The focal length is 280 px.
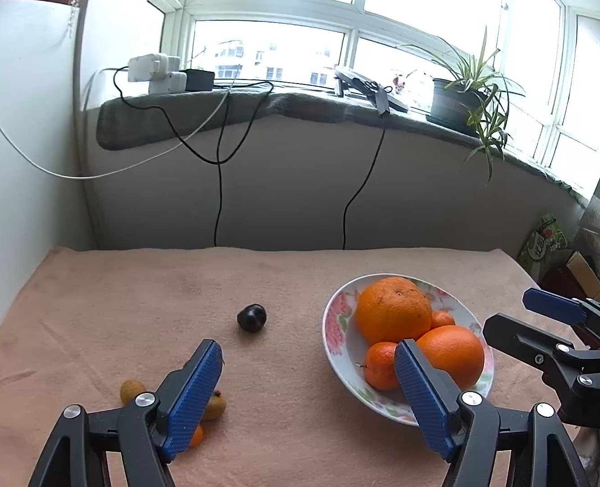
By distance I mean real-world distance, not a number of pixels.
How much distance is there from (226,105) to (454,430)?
45.2 centimetres

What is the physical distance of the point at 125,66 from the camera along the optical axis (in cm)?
41.3

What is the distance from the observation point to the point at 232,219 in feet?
1.58

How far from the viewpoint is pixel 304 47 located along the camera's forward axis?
1003 millimetres

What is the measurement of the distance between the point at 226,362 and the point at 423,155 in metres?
0.49

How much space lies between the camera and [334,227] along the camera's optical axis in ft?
1.74

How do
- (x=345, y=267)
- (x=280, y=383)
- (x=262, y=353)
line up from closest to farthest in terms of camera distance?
(x=280, y=383) → (x=262, y=353) → (x=345, y=267)

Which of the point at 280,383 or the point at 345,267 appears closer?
the point at 280,383

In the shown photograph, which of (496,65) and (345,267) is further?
(496,65)

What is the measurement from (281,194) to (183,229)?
18.8cm

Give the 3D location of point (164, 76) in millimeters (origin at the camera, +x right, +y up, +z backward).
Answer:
(-226, 286, -364)

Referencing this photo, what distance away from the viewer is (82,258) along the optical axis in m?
0.30

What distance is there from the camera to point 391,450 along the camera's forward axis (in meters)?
0.16

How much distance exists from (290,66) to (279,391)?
4.079 feet

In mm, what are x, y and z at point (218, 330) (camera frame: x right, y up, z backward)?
(-79, -82, -249)

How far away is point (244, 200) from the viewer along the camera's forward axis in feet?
1.54

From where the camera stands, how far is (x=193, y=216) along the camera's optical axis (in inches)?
18.32

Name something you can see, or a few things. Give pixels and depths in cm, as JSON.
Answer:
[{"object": "pink cloth", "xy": [133, 312], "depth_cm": 24.7}]
